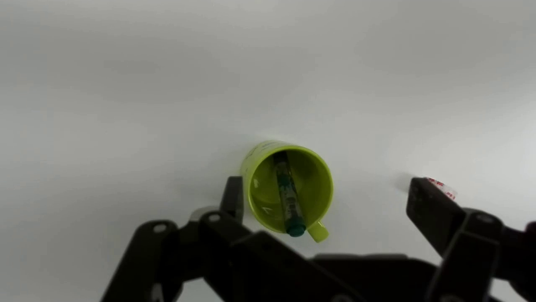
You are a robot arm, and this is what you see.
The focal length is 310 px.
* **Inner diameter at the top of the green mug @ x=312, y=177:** 79 mm
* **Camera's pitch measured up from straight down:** 11°
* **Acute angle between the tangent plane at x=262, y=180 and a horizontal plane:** 4°
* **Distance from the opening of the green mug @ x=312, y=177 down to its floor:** 87 mm
